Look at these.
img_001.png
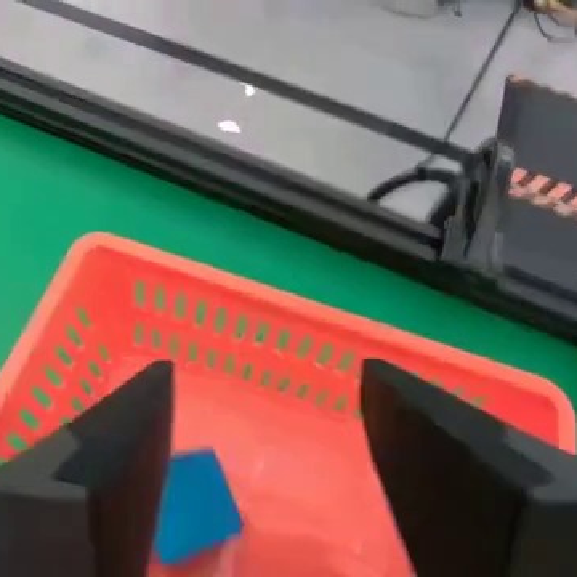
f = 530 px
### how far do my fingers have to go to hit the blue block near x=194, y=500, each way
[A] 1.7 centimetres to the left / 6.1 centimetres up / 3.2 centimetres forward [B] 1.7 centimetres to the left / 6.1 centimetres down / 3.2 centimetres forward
[B] 1.7 centimetres to the left / 6.1 centimetres down / 3.2 centimetres forward

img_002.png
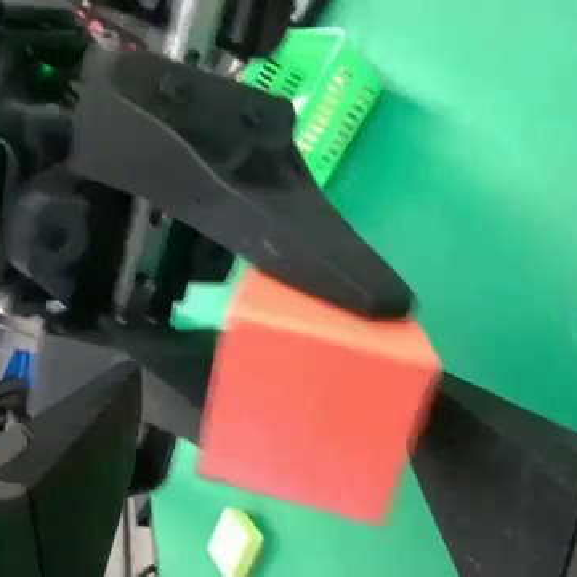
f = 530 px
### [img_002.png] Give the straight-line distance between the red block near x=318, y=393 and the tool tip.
2.7 centimetres

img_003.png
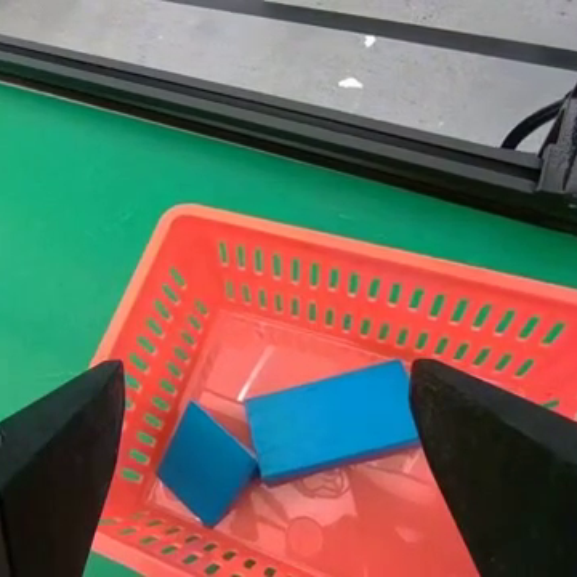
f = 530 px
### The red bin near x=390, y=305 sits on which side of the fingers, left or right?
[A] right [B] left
[A] right

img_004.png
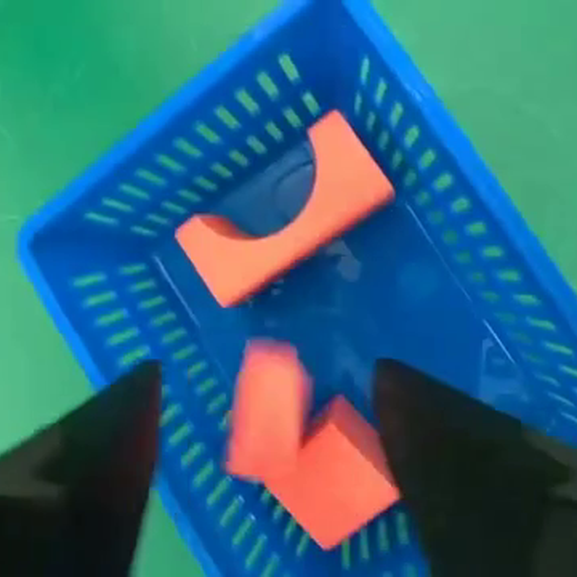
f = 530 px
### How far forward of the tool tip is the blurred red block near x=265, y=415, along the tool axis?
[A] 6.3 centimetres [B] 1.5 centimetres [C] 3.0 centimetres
[C] 3.0 centimetres

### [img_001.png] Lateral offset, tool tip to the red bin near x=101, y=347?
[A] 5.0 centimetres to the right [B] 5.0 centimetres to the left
[B] 5.0 centimetres to the left

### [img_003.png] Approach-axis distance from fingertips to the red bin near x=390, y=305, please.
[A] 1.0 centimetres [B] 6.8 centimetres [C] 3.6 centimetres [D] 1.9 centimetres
[B] 6.8 centimetres

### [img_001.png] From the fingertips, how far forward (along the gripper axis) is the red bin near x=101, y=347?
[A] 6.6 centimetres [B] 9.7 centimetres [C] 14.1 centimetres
[A] 6.6 centimetres

